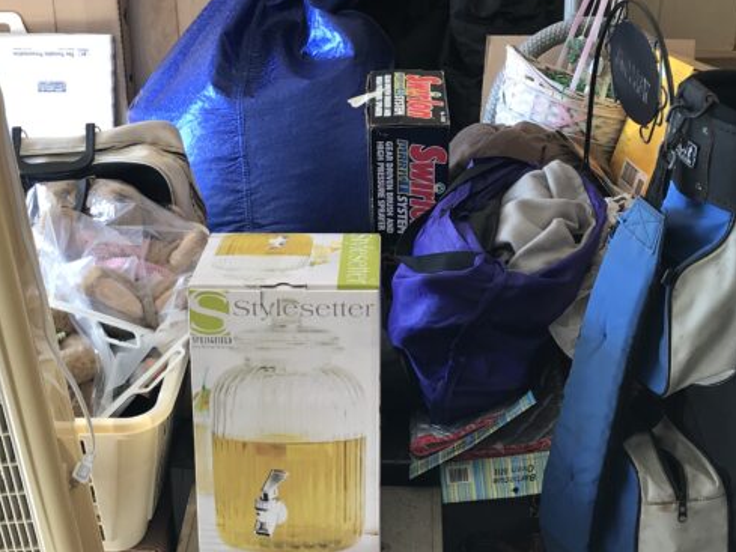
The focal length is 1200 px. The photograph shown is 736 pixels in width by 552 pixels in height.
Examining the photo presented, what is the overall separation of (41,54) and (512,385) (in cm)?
164

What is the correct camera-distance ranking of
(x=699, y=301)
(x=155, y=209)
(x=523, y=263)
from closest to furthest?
(x=699, y=301) → (x=523, y=263) → (x=155, y=209)

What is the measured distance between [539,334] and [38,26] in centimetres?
169

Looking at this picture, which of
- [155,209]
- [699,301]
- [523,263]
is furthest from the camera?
[155,209]

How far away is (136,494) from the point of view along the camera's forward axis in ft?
5.16

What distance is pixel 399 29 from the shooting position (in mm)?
2740

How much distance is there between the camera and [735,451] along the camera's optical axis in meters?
1.45

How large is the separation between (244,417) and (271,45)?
1253 mm

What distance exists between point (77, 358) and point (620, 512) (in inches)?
30.2

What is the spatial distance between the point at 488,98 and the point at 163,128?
62cm

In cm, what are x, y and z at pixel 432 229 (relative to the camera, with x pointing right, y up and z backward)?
(9, 7, -177)

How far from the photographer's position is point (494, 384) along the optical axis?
1.64 m

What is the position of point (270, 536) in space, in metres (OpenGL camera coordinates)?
(-0.12, -0.32, -1.45)

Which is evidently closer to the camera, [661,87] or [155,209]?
[661,87]

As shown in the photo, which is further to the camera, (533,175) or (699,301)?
(533,175)

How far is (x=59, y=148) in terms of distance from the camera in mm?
1918

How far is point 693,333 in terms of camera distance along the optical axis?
1398mm

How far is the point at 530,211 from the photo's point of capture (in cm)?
171

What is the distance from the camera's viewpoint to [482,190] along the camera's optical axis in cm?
181

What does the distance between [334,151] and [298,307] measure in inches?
39.5

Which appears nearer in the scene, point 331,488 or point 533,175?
point 331,488

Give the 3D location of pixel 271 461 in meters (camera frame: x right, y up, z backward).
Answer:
(-0.11, -0.22, -1.40)

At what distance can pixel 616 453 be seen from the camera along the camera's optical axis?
151cm
